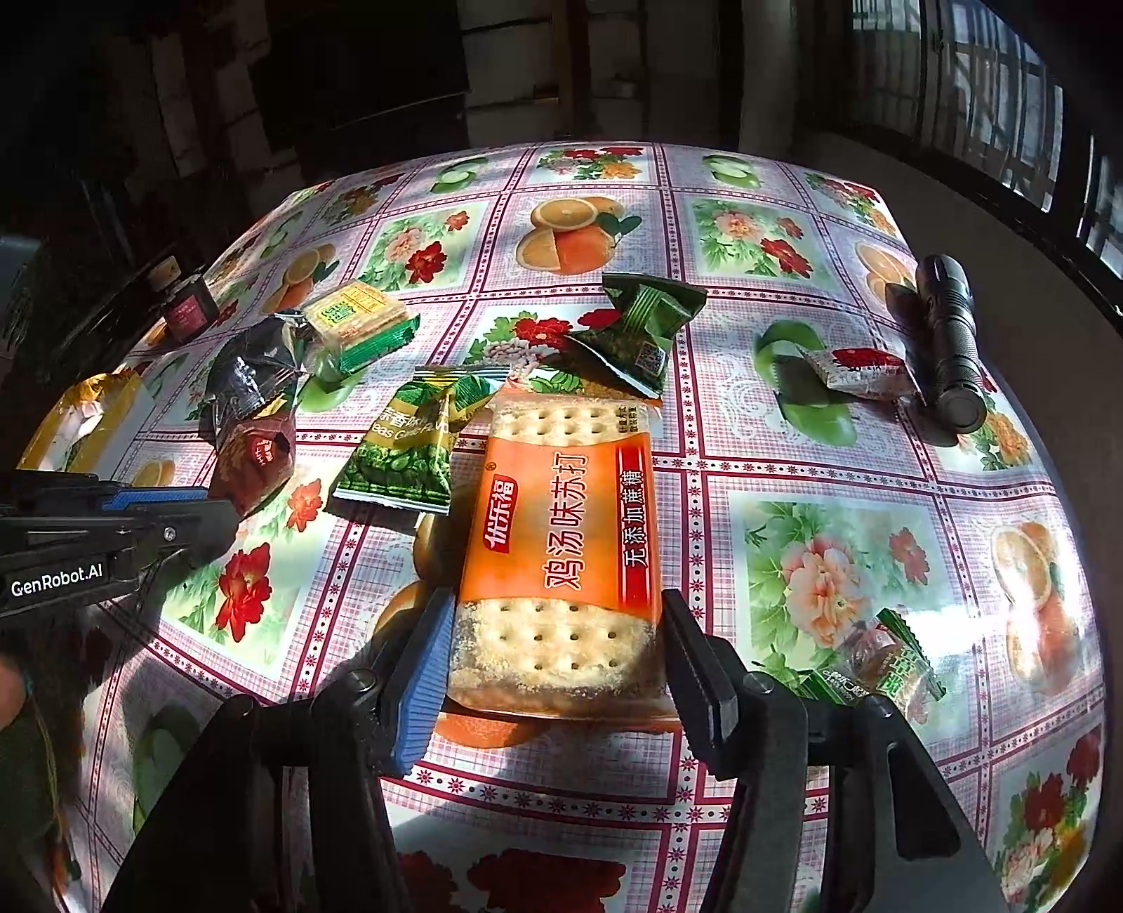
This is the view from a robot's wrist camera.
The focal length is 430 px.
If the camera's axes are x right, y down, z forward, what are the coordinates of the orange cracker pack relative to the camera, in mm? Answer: (1, 27, 111)
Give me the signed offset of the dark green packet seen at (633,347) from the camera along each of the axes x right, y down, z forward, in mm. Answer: (36, -62, 186)
